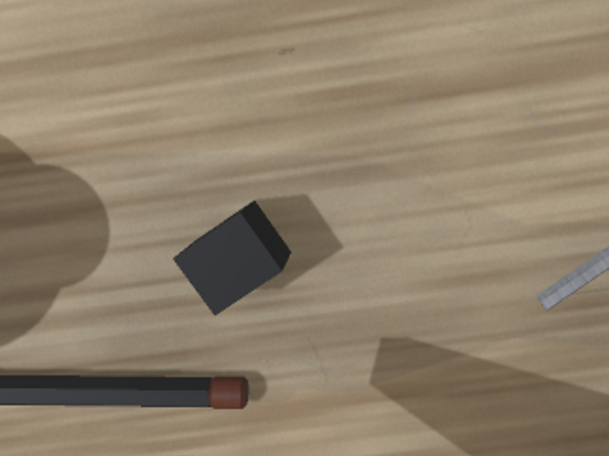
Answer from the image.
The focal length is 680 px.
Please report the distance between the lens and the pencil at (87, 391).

Depth: 19.0 centimeters.

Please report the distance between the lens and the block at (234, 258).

Depth: 16.6 centimeters.

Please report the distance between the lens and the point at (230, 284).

Depth: 16.7 centimeters.

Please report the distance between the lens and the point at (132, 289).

Depth: 19.3 centimeters.

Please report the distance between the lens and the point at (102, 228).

Depth: 19.0 centimeters.

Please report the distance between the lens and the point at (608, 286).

Depth: 18.1 centimeters.

